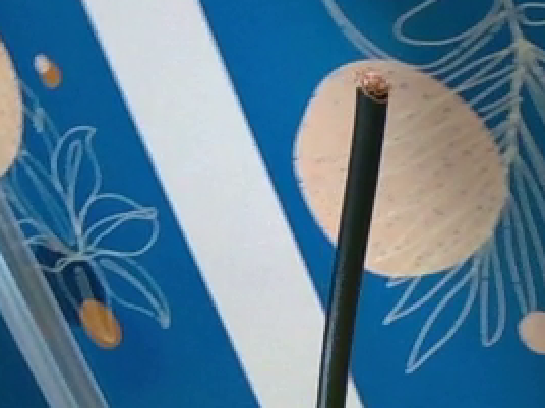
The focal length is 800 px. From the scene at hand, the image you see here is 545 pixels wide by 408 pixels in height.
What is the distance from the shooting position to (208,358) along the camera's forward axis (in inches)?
31.45

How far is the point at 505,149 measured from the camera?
0.524 meters

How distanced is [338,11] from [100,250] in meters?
0.396

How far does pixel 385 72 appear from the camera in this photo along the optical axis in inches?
21.89

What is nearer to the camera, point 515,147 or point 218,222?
point 515,147

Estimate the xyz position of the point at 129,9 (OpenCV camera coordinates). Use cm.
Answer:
(-11.8, -16.2, 67.6)

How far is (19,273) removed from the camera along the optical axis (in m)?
0.905

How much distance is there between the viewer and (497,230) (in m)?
0.552

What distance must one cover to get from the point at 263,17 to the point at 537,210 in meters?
0.244

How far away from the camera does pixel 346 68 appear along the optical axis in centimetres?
57.4

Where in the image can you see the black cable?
(350, 246)

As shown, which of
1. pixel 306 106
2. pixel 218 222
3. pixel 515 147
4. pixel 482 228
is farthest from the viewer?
pixel 218 222

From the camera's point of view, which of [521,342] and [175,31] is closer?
[521,342]

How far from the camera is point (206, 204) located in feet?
2.337

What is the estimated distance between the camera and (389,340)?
650mm

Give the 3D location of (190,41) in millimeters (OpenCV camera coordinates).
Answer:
(-65, -130, 650)

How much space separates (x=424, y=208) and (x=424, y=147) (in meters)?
0.048

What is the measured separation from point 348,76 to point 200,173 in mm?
186
